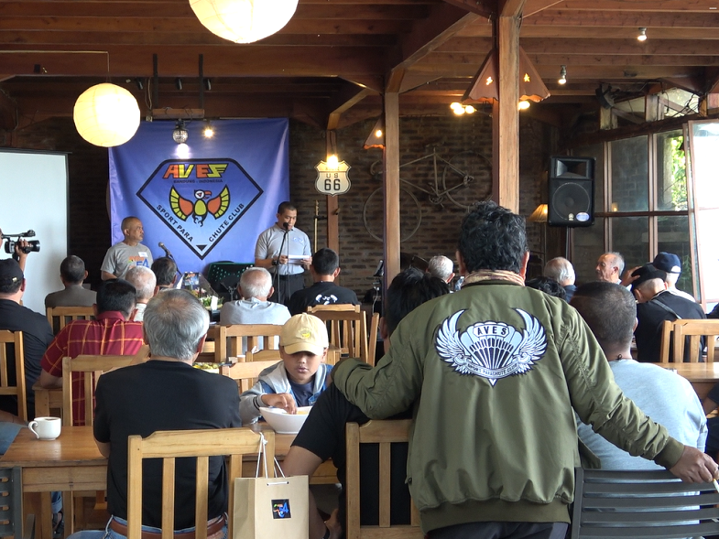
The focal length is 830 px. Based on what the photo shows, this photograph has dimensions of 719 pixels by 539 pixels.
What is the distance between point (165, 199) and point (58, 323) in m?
4.23

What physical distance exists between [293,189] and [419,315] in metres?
9.45

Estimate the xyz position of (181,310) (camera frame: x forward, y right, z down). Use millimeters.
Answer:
(2372, -506, 117)

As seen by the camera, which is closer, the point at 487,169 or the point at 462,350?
the point at 462,350

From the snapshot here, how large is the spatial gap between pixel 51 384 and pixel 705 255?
23.3 ft

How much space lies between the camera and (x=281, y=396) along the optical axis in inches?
106

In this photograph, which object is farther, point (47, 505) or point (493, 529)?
point (47, 505)

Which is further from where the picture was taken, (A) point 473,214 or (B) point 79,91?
(B) point 79,91

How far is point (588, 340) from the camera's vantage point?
1.92 m

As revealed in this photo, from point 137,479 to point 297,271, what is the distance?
21.2ft

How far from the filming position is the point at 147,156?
9.45 m

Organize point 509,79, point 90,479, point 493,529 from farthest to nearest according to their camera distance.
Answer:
point 509,79 > point 90,479 > point 493,529

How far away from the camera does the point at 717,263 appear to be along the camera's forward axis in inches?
339

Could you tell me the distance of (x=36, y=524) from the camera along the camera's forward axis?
10.0ft

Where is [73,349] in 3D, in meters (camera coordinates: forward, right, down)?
(3.56, -1.22, 0.34)

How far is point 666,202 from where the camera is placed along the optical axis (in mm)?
9445

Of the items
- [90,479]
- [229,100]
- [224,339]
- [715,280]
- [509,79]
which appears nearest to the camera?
[90,479]

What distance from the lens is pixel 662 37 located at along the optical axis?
7416 millimetres

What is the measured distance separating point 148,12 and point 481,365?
5474 millimetres

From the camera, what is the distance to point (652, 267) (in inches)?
219

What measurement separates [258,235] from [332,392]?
23.1 ft

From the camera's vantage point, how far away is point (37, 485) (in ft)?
7.75

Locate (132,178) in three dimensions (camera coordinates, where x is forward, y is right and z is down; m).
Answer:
(9.40, -2.56, -1.02)
